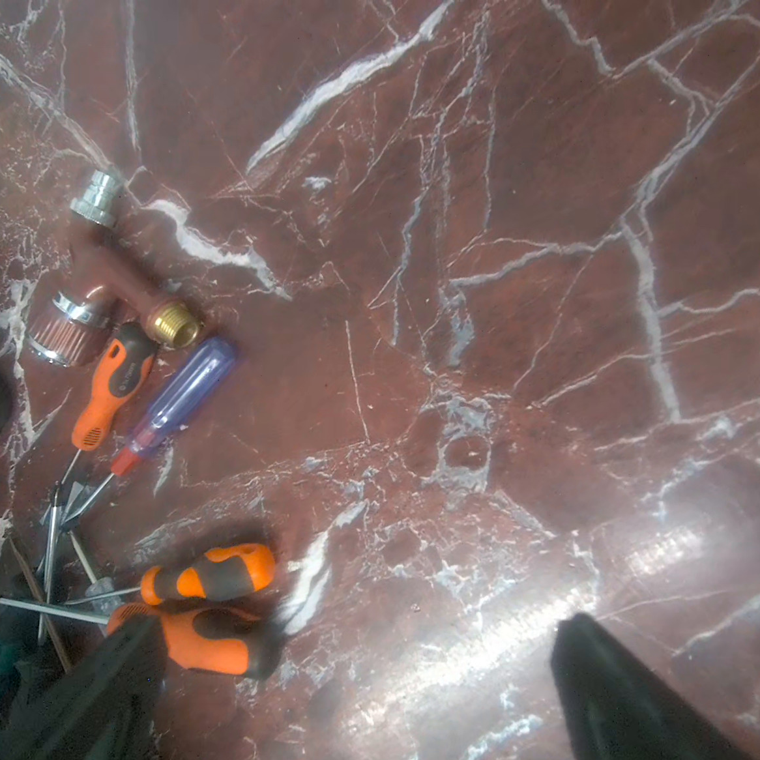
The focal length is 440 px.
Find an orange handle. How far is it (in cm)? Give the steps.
Position in the image: (125, 365)
Edges: (72, 440), (145, 335)
Size in pixels = √((145 - 72)² + (440 - 335)²) = 128 px
Actual size ≈ 8.0 cm
Distance = focal length · actual size / size in pixels = 440 · 8.0 / 128 = 27.5 cm
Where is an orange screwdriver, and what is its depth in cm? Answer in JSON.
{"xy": [233, 571], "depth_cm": 23.0}
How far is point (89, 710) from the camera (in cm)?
7.1
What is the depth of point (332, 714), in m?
0.237
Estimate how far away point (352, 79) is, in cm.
22.8
